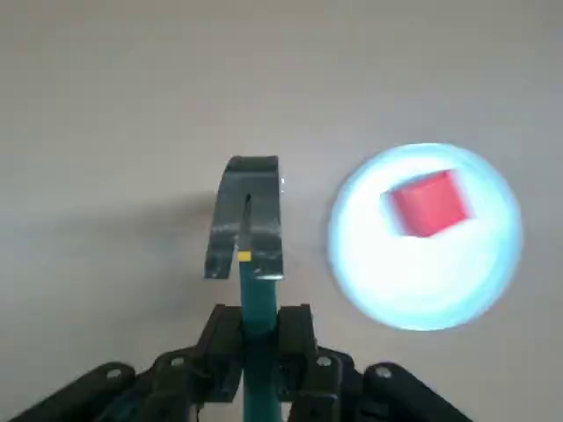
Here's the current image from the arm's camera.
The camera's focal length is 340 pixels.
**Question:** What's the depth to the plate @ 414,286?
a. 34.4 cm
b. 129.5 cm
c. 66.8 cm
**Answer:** a

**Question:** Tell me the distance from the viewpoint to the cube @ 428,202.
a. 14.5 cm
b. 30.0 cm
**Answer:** b

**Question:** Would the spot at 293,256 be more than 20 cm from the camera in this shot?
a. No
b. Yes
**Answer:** b

